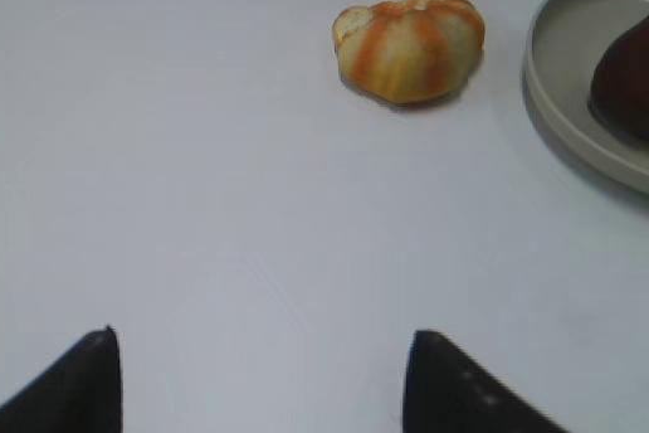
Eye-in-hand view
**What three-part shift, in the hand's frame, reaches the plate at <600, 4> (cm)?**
right: 24.5 cm, up: 5.1 cm and forward: 36.5 cm

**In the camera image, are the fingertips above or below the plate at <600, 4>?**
below

